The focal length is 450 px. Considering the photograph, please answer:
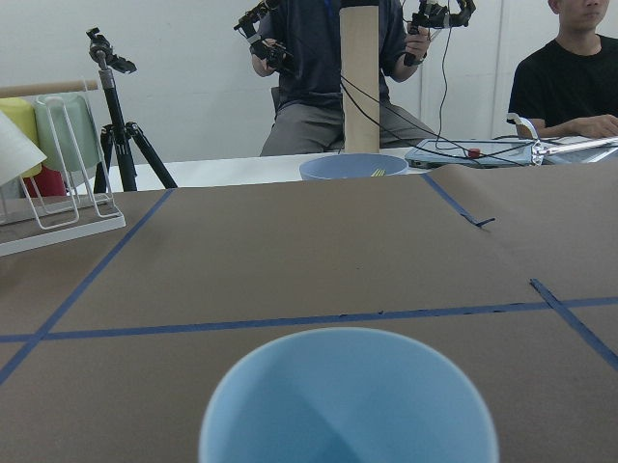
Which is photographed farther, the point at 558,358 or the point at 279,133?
the point at 279,133

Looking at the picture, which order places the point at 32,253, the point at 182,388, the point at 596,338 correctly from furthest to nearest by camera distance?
the point at 32,253
the point at 596,338
the point at 182,388

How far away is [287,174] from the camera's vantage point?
1172mm

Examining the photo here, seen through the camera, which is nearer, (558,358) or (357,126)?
(558,358)

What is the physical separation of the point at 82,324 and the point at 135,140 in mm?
578

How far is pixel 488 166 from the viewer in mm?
1035

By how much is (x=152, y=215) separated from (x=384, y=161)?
1.511ft

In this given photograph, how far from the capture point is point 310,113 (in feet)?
5.13

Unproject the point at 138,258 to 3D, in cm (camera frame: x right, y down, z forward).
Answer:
(-18.2, 2.6, 47.8)

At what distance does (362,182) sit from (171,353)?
44.1 cm

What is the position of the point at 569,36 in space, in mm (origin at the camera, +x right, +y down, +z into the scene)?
(928, -708, 1596)

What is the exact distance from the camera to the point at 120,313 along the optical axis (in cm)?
37.7

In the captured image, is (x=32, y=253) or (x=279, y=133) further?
(x=279, y=133)

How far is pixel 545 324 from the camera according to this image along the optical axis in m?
0.33

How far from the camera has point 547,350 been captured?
30.0cm

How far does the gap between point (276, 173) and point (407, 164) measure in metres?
0.46

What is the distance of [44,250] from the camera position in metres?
0.51

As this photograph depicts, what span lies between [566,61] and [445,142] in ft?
2.46

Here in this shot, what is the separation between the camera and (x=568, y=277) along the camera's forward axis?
1.269 feet

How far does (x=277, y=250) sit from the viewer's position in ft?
1.56

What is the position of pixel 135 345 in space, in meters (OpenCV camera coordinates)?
(-0.129, 0.083, 0.332)

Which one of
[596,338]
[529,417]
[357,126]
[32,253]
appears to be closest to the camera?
[529,417]

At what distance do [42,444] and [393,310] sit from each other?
24.8 cm
